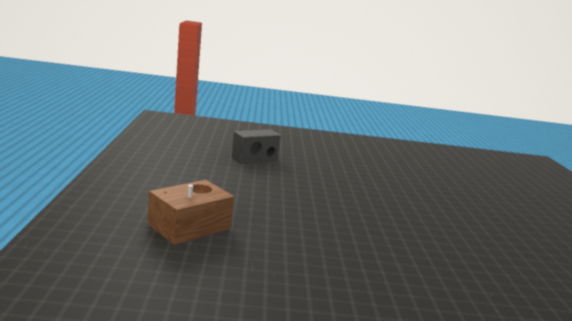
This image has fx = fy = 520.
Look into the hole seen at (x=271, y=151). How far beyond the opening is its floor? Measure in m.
about 0.017 m

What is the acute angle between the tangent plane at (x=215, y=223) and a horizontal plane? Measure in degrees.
about 90 deg

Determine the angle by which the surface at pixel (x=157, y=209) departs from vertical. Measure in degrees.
about 0 deg

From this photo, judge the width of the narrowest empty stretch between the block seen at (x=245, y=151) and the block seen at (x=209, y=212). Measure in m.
about 0.187 m

